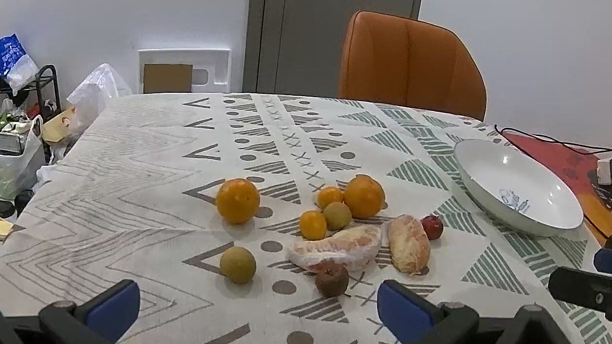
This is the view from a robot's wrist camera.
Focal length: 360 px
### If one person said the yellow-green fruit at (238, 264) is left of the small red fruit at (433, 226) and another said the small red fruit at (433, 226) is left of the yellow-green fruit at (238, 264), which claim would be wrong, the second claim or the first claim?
the second claim

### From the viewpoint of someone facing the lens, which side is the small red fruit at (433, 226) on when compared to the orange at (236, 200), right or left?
left

